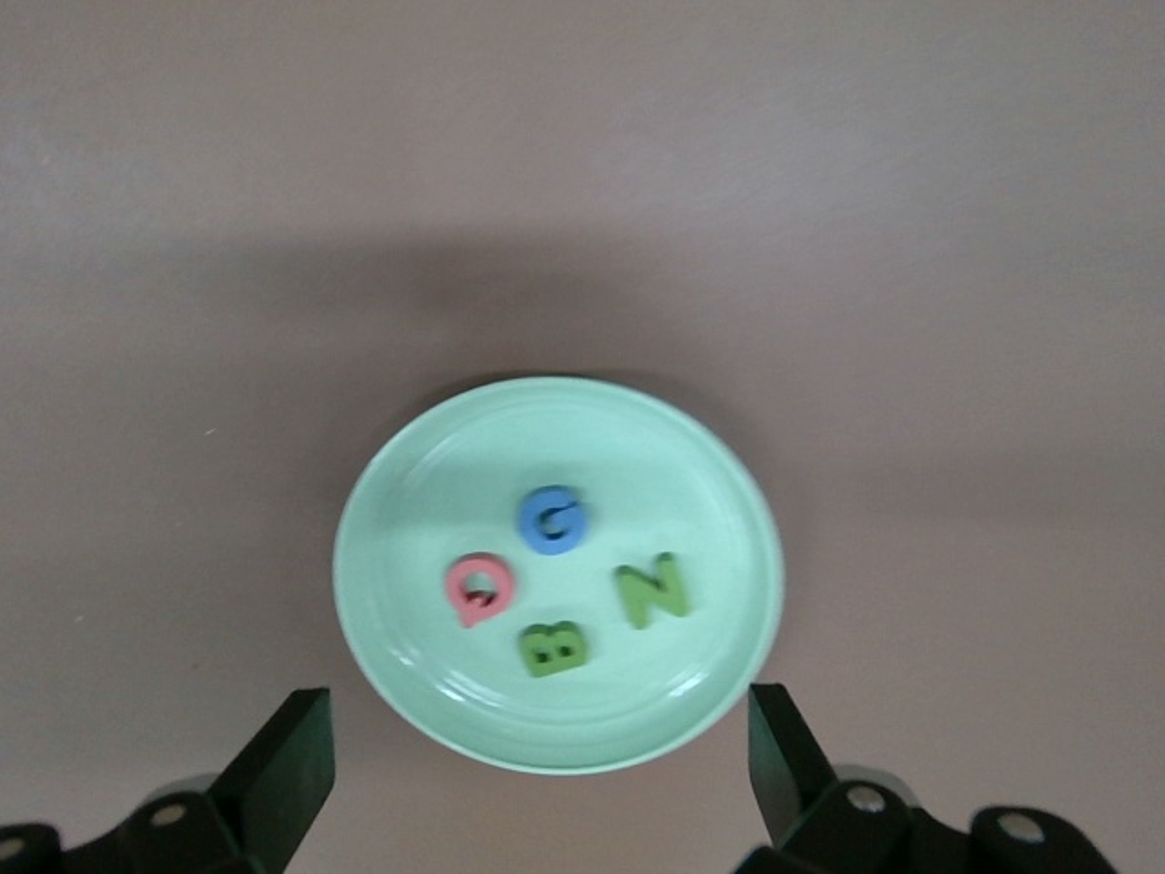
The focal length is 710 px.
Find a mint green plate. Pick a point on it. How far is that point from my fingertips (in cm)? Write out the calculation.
Where the fingertips would meet: pixel (540, 696), depth ≈ 16.4 cm
Mint green plate: pixel (661, 487), depth ≈ 31.9 cm
Forward = object depth - fingertip depth = 31.9 - 16.4 = 15.5 cm
Right of the fingertips ≈ 4.5 cm
Down from the fingertips ≈ -3.8 cm
Distance = √(forward² + right² + down²) = √(15.5² + 4.5² + (-3.8)²) = 16.6 cm
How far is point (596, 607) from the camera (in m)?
0.340
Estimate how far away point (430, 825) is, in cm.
38.8
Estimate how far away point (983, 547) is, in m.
0.328
